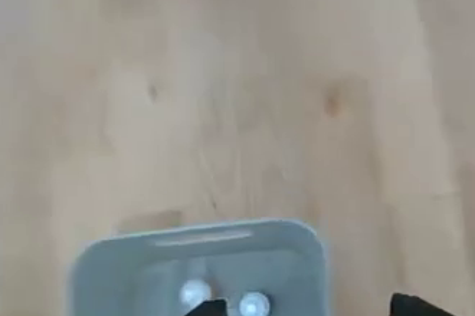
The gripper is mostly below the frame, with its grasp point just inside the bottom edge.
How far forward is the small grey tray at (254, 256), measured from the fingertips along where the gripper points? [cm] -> ~19 centimetres.
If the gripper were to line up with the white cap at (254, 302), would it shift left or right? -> Left.
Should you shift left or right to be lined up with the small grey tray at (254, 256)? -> Left.
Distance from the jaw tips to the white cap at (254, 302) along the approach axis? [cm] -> ~17 centimetres.
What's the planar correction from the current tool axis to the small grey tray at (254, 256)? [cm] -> Left 2 centimetres; down 7 centimetres.
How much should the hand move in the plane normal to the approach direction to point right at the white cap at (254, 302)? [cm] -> Left 2 centimetres; down 9 centimetres.
